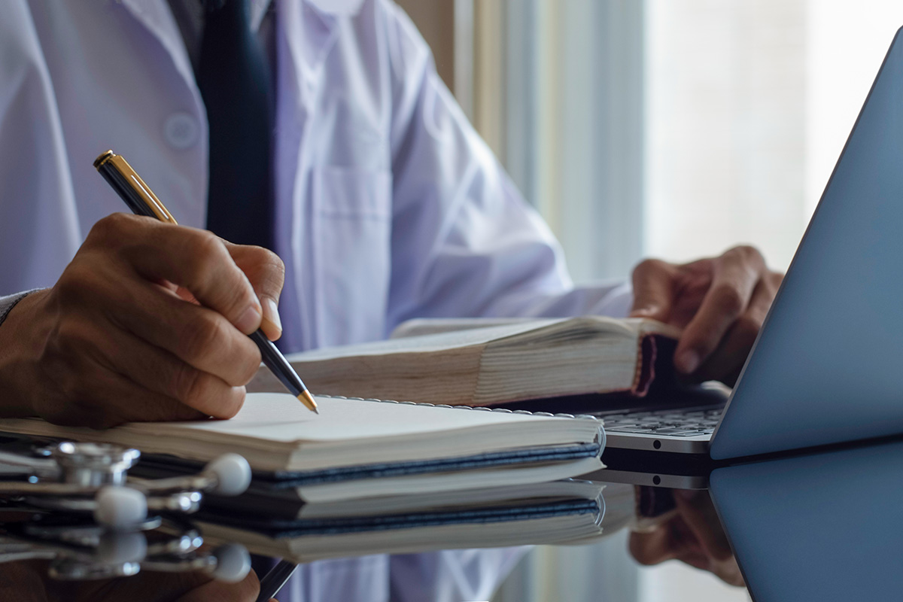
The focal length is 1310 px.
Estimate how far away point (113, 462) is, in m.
0.42
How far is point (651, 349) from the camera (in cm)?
68.6
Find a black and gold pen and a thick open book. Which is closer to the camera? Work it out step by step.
Black and gold pen: pixel (159, 212), depth ≈ 54.6 cm
Thick open book: pixel (495, 359), depth ≈ 60.3 cm
Comparison: 54.6 < 60.3
Closer: black and gold pen
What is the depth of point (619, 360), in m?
0.66
